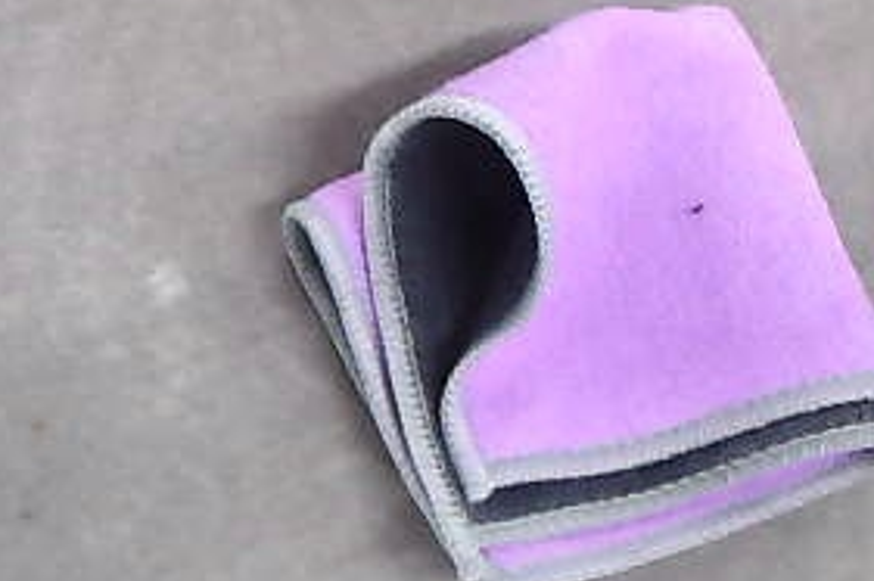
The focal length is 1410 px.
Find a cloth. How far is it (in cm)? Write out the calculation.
Position in the image: (580, 278)
Opposite edges: (485, 65), (701, 540)
Size in the image = √((701 - 485)² + (540 - 65)²) = 522 px
Actual size ≈ 12.0 cm
Distance from the camera = focal length · actual size / size in the image = 1410 · 12.0 / 522 = 32.4 cm
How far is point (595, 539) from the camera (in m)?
0.321
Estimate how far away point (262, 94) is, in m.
0.342
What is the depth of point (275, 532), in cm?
31.7
